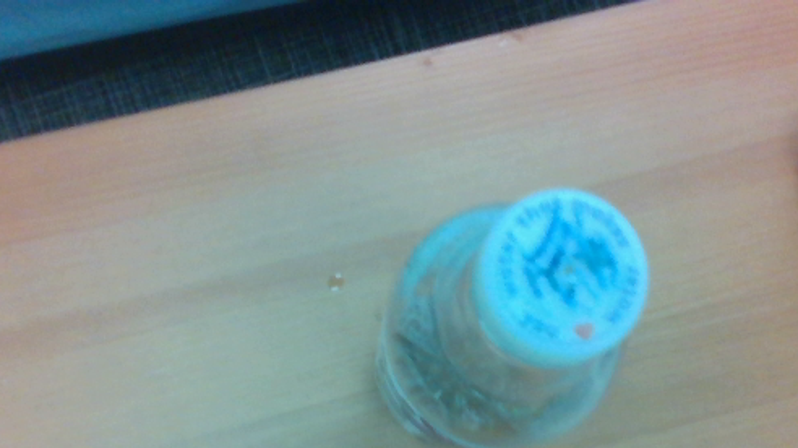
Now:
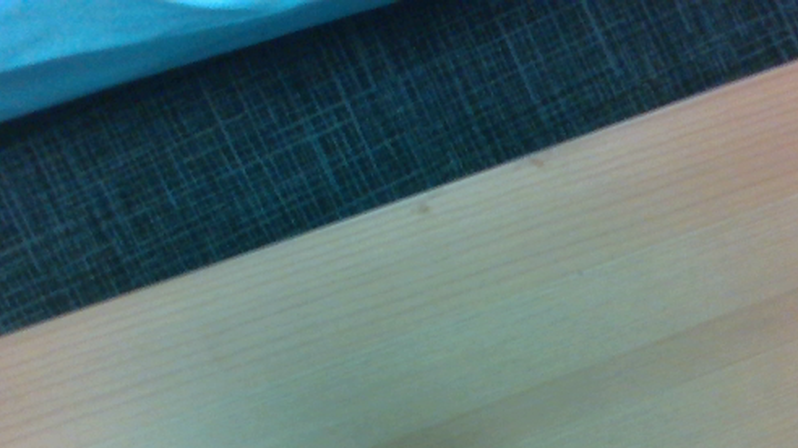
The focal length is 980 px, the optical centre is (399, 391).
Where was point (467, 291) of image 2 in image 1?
[455, 130]
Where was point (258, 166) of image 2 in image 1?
hidden
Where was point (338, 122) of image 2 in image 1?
hidden
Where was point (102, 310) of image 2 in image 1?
[176, 113]
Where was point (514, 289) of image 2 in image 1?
[492, 133]
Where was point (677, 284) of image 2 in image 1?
[617, 143]
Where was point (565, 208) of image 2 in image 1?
[536, 75]
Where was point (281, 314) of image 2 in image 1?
[311, 131]
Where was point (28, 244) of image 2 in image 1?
hidden
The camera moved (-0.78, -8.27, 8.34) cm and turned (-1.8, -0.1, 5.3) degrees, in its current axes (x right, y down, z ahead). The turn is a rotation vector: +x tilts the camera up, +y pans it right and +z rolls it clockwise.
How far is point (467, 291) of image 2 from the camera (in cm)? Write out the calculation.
Same point in image 1: (455, 130)
Lens distortion: small
Corrected for the turn = (455, 130) rotated by (1.8, 0.1, -5.3) degrees = (431, 93)
Parallax in y = 93 - 291 = -198 px
Pixels from centre = 93 - 391 = -298 px
Depth = (focal length * move down - pixels from centre * move ahead) / parallax = (980 * (-8.27) - (-298) * 8.34) / (-198) = (-8104.6 - (-2485.32)) / (-198) = -5619.28 / (-198) = 28.4 cm
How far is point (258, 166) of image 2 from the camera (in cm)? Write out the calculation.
Same point in image 1: hidden, so can't triangulate
Estimated depth ≈ 68.3 cm
